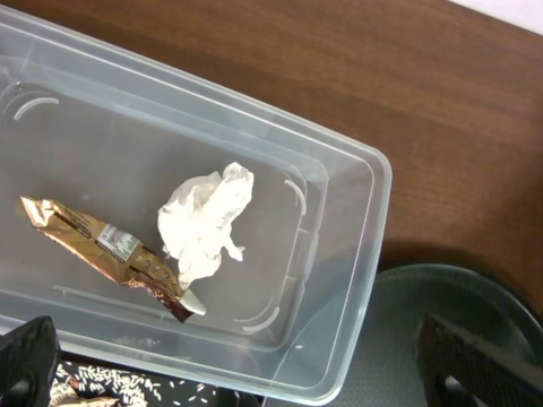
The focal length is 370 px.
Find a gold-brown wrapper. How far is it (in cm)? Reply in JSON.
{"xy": [106, 247], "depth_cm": 29.7}
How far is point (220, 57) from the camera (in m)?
0.365
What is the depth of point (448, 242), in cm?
40.1
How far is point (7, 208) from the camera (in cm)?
30.7
